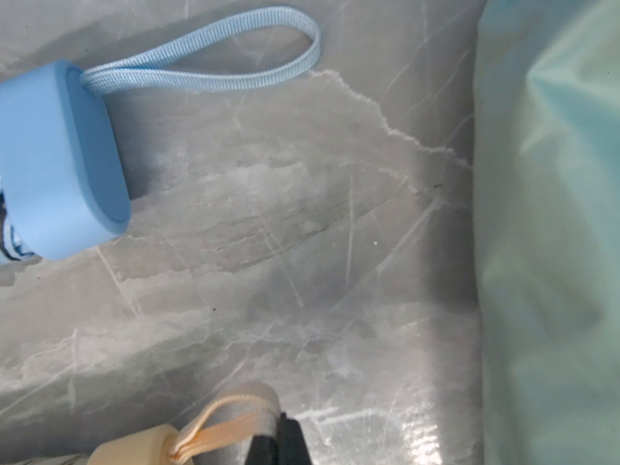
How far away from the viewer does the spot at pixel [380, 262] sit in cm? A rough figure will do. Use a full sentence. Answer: From the viewpoint of this photo, the spot at pixel [380, 262] is 13 centimeters away.
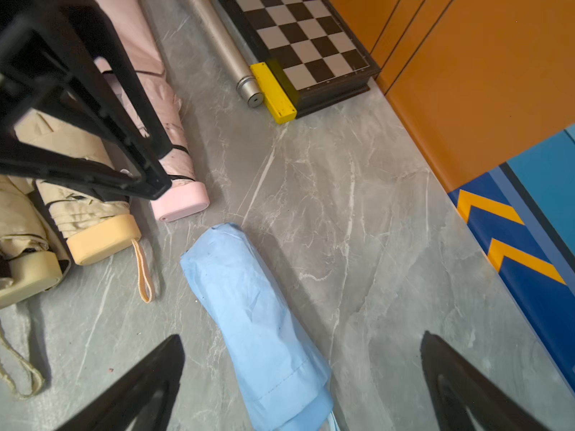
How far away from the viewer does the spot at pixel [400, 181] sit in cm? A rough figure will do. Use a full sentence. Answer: From the viewpoint of this photo, the spot at pixel [400, 181] is 36 centimeters away.
